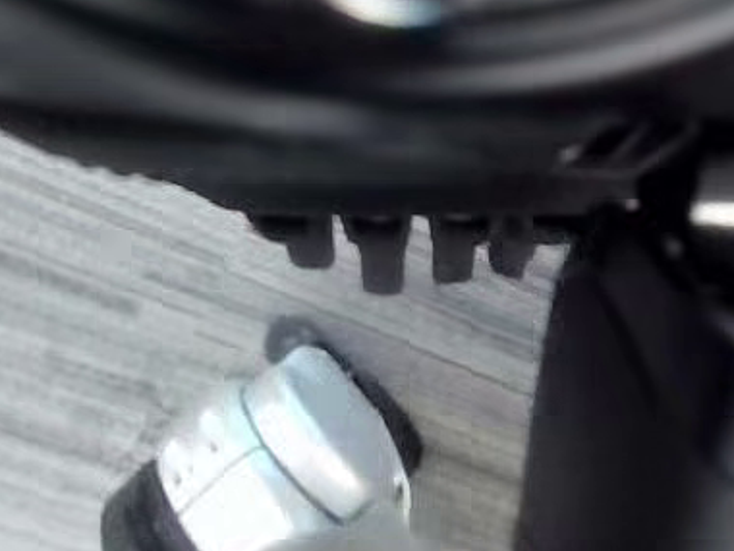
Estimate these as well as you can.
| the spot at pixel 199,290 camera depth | 564 millimetres |
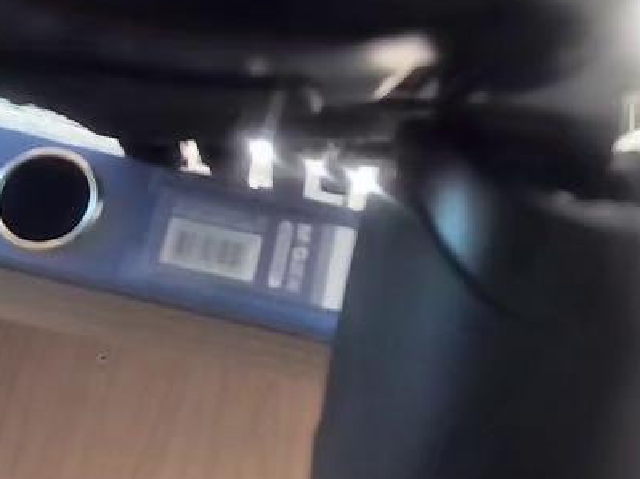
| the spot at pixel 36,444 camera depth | 301 millimetres |
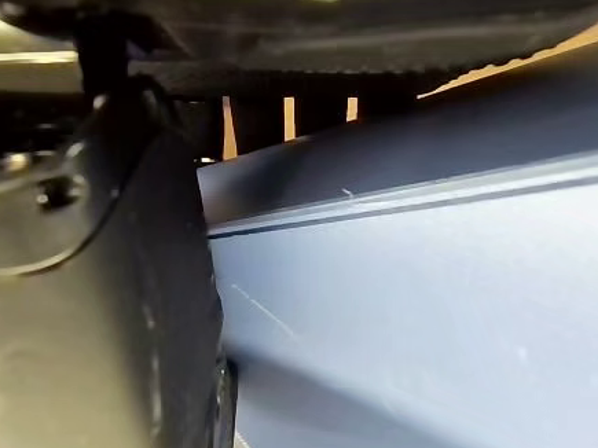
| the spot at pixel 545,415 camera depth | 90 millimetres |
